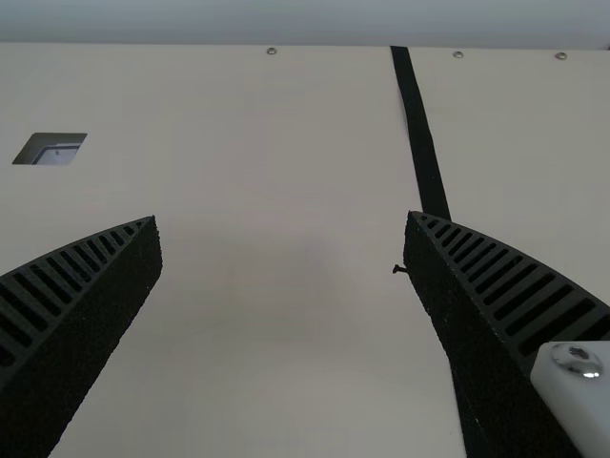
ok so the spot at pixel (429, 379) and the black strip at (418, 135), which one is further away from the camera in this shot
The black strip at (418, 135)
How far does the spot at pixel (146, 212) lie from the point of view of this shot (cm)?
34.9 cm
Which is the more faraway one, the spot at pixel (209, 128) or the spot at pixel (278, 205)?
The spot at pixel (209, 128)
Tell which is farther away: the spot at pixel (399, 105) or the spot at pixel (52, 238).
The spot at pixel (399, 105)
